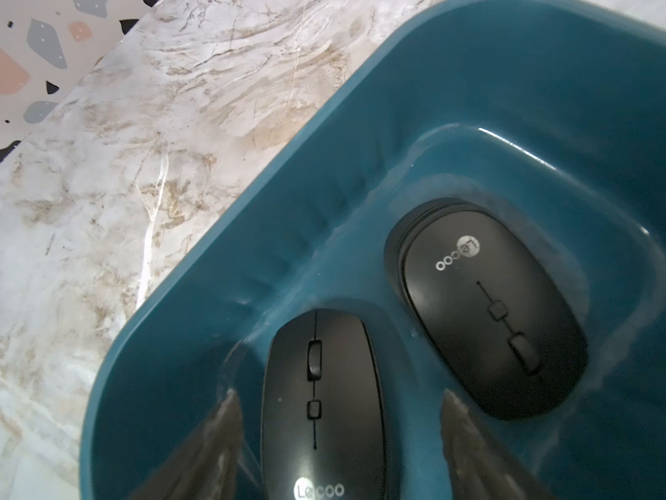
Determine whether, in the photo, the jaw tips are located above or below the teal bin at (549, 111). below
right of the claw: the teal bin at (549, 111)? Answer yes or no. yes
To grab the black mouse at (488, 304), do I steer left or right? right
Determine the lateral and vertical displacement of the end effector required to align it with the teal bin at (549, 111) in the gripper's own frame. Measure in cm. 9.8 cm right, 8.3 cm up
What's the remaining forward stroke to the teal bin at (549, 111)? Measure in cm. 8.5 cm
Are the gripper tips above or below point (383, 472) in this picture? above
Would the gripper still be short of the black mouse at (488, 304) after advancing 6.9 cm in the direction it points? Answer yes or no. no
